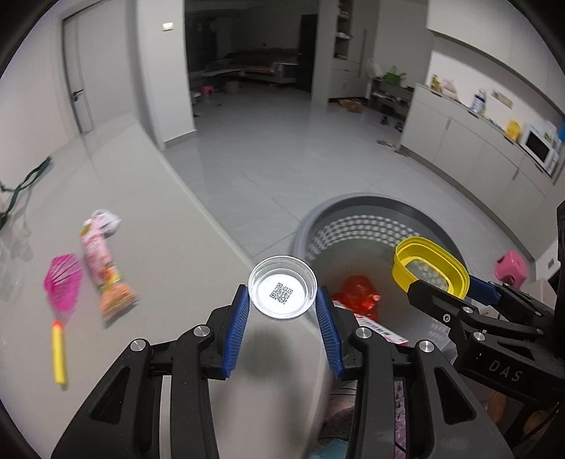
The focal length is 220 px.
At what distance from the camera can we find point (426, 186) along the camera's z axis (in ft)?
5.366

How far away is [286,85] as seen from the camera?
371.2 centimetres

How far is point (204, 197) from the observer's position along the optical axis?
1.388 metres

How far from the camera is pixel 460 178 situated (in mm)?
1567

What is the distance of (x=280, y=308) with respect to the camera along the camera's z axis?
11.9 centimetres

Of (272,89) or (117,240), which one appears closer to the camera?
(117,240)

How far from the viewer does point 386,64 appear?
249.4cm

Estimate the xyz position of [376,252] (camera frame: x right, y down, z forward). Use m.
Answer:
(0.176, 0.031, 0.379)

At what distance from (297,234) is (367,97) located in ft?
13.739

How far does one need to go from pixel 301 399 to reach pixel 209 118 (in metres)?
3.015

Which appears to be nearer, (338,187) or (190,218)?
(190,218)

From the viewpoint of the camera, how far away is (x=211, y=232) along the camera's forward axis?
0.225 meters

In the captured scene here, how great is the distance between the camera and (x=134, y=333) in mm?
146

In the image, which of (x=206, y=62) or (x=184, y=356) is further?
(x=206, y=62)

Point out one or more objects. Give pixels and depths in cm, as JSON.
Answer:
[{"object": "QR code", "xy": [282, 291], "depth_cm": 12.6}, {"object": "crumpled red wrapper", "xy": [357, 293], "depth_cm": 38.7}]

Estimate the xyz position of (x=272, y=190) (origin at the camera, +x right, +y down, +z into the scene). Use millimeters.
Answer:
(-70, -310, 1447)

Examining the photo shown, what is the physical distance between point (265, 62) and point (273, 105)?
2.453 m

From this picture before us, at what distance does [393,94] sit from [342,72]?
991 mm
